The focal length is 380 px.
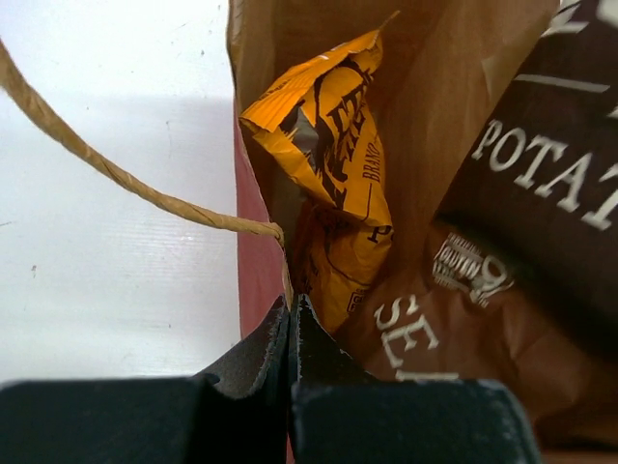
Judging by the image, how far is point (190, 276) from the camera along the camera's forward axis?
14.19 inches

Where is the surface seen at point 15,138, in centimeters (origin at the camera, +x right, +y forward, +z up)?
(-28.4, 35.3, 9.1)

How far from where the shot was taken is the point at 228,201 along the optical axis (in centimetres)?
38.0

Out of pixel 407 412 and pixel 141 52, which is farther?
pixel 141 52

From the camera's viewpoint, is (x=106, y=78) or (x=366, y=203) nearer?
(x=366, y=203)

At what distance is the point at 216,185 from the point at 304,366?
0.327m

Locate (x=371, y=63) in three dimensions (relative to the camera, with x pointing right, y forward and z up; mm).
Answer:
(34, 226, 104)

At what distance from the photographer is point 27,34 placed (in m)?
0.373

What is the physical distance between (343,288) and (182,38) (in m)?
0.340

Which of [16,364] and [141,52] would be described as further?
[141,52]

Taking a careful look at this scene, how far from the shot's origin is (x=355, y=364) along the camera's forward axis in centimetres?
7.9

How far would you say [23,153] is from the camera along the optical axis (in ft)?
1.153

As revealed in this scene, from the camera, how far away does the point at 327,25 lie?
241 millimetres

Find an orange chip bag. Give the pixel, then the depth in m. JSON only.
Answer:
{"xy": [323, 145], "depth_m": 0.169}

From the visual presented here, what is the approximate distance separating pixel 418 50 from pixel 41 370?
16.01 inches

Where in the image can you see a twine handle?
(117,174)

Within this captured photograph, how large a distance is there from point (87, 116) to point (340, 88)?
0.983 feet

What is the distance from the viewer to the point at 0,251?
333mm

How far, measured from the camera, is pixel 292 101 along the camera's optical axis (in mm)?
158
